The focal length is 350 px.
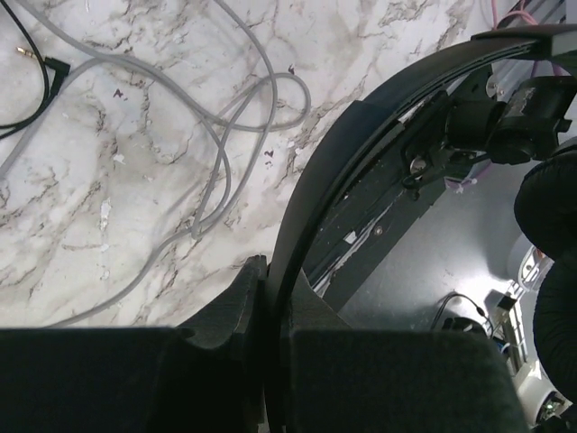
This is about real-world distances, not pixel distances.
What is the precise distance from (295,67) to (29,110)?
215 mm

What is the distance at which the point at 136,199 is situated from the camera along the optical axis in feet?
0.928

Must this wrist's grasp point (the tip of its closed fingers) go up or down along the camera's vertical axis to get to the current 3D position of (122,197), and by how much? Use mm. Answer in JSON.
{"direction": "up", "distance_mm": 37}

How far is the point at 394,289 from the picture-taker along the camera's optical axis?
1.687 ft

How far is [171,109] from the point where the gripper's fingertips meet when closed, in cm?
19.0

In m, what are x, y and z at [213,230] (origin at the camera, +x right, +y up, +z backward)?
(-0.073, -0.009, -0.329)

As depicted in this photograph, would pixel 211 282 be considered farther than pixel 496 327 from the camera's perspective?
No

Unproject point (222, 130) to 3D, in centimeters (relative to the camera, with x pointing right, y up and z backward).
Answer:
(-6.0, 7.9, -30.7)

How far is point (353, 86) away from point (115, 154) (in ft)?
0.806

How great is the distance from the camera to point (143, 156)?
0.277 meters

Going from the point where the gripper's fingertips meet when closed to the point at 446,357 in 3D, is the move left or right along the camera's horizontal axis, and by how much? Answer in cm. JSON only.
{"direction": "right", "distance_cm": 2.1}

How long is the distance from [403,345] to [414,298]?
1.840 ft

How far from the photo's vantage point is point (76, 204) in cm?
26.0

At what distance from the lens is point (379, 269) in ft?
1.581

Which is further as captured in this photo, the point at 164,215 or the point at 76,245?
the point at 164,215

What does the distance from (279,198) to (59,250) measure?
0.195 metres

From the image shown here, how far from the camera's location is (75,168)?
253mm

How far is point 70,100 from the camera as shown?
0.240m

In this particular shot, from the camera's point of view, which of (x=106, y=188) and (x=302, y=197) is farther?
(x=106, y=188)

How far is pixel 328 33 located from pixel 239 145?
0.142 metres

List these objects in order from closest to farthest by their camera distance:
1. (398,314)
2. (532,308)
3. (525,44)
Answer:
(525,44) < (398,314) < (532,308)

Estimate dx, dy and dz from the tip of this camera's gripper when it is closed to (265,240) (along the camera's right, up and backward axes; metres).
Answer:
(-0.020, -0.001, -0.216)

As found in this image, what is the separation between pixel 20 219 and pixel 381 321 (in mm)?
449

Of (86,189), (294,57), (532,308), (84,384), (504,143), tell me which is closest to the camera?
(84,384)

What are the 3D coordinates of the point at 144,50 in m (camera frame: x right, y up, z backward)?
(-0.108, 0.125, -0.257)

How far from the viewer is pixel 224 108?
30.3 centimetres

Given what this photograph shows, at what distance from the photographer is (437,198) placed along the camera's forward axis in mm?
515
